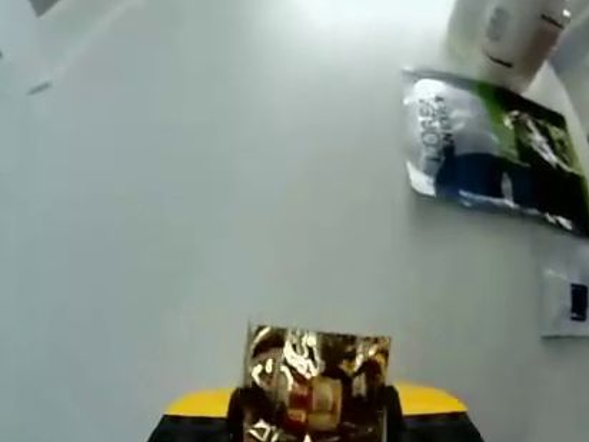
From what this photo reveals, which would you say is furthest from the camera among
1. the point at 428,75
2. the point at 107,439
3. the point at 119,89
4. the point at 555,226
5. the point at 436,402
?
the point at 119,89

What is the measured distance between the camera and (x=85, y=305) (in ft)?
0.446

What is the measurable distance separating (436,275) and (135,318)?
0.495ft

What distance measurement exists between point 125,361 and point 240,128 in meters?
0.145

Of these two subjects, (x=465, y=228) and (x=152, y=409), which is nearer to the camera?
(x=152, y=409)

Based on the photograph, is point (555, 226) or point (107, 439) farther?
point (555, 226)

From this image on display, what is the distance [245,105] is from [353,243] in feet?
0.372

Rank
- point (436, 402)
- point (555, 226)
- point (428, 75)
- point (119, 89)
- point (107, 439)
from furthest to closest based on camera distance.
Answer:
1. point (119, 89)
2. point (428, 75)
3. point (555, 226)
4. point (107, 439)
5. point (436, 402)

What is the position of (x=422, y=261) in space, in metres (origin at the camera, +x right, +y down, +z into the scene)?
(0.062, 0.018, 0.136)

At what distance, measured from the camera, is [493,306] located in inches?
4.87

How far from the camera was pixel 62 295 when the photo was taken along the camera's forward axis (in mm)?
139

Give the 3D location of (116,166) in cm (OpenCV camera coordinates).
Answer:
(-11.7, -3.9, 17.4)

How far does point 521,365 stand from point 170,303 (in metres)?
0.181

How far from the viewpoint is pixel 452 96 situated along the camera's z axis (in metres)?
0.180

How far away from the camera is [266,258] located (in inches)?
5.56

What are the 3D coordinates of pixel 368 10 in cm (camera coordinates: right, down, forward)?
(6.9, -21.0, 24.0)

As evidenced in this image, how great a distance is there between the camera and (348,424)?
0.341 feet

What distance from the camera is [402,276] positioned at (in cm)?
13.4

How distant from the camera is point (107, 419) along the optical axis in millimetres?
109

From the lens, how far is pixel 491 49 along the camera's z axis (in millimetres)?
156

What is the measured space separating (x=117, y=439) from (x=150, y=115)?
0.204 meters

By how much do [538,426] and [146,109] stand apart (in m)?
0.321

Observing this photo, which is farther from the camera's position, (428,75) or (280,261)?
(428,75)
